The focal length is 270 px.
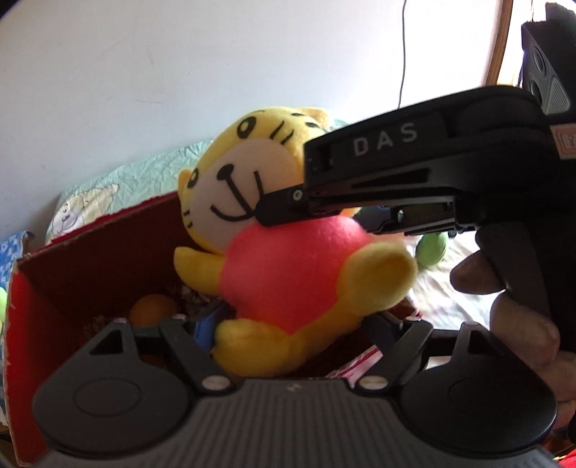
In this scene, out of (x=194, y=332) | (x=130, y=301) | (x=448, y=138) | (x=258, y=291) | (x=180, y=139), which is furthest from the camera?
(x=180, y=139)

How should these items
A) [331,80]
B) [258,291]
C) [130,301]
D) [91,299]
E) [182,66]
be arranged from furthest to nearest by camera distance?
1. [331,80]
2. [182,66]
3. [130,301]
4. [91,299]
5. [258,291]

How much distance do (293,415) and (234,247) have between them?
102mm

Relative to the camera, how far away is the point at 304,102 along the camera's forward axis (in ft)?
2.002

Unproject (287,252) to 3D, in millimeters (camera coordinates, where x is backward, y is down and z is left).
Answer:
(-120, 6, 5)

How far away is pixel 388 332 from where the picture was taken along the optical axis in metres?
0.103

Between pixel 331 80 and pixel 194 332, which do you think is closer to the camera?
pixel 194 332

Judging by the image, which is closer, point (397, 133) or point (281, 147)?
point (397, 133)

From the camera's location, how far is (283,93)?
57.0cm

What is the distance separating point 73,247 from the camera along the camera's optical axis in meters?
0.164

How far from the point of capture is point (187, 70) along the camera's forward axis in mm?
427

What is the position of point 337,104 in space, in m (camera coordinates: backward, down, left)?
(-0.659, -0.365, -0.107)

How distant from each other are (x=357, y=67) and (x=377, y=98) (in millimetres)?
137

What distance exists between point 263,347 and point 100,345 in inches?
2.84

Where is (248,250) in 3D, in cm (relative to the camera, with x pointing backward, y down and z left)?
(-13.1, 0.5, 2.4)

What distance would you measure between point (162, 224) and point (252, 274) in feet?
0.405

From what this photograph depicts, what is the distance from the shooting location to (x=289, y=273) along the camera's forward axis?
119mm

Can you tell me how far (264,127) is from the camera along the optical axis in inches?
5.33

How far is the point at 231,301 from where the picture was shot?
0.450 feet

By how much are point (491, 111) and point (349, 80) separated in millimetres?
714

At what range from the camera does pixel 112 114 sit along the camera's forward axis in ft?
1.311

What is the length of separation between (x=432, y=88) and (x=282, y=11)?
0.629 m

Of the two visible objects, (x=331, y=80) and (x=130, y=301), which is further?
(x=331, y=80)
